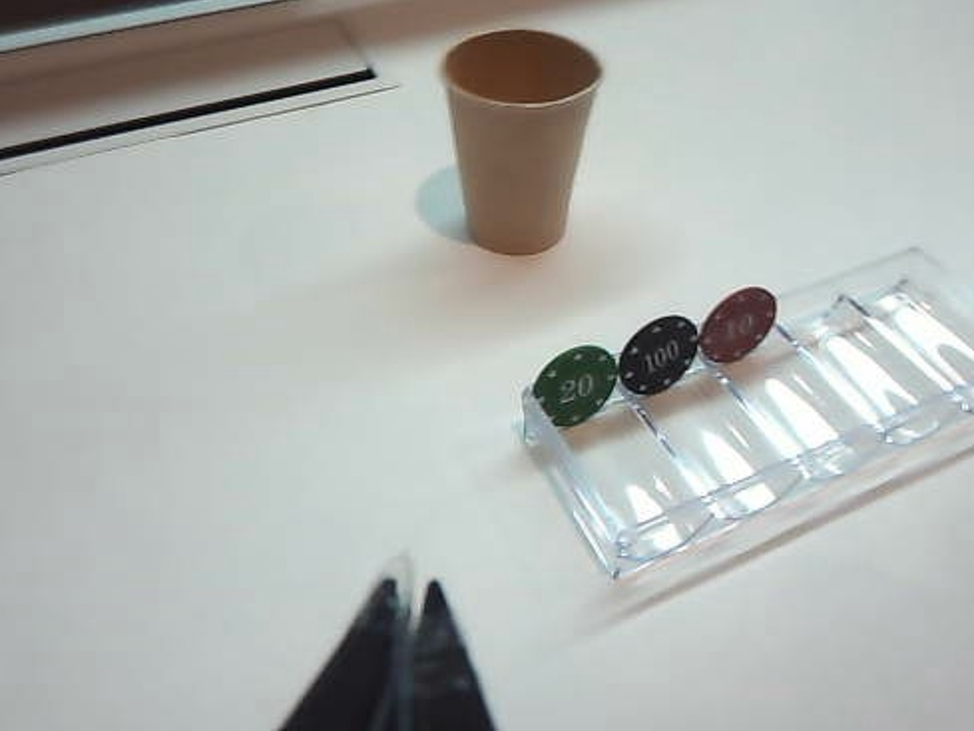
Of the cup and the black chip at pixel (658, 357), the object with the smaller distance to the gripper's fingertips is the black chip.
The translation of the black chip at pixel (658, 357) that puts it where the green chip at pixel (572, 387) is, in camera coordinates, is 1.4 inches to the left, 0.4 inches down and 0.6 inches back.
